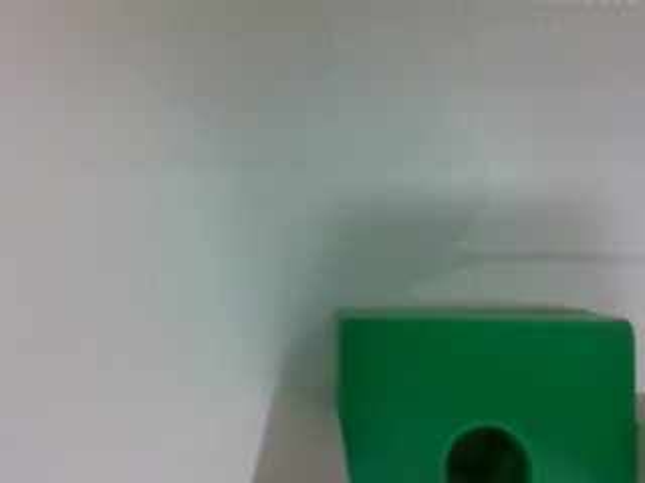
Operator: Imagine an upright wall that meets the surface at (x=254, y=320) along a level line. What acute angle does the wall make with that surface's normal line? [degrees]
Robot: 0
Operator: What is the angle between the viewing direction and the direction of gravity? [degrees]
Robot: 2
